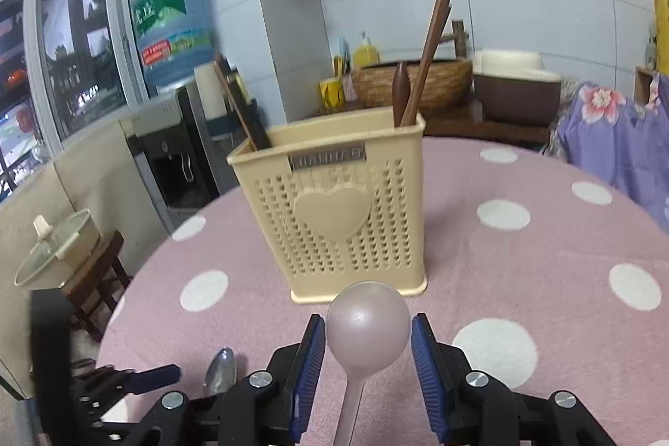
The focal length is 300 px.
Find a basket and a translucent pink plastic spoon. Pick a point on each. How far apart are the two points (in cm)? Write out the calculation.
Basket: at (333, 195), depth ≈ 21.2 cm
Translucent pink plastic spoon: at (368, 320), depth ≈ 12.6 cm
Offset in the image plane ≈ 7.1 cm
Depth offset = 21.2 - 12.6 = 8.6 cm
Straight-line distance = √(offset in the image plane² + depth offset²) = √(7.1² + 8.6²) = 11.2 cm
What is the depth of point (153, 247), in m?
0.953
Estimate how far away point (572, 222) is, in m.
0.321
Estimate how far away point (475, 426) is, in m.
0.063
